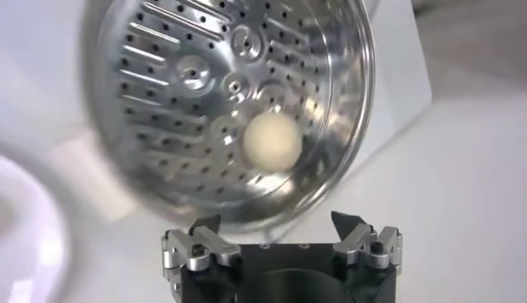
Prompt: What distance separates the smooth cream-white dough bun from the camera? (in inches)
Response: I'd say 12.7 in.

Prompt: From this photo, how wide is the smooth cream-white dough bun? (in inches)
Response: I'd put it at 2.8 in.

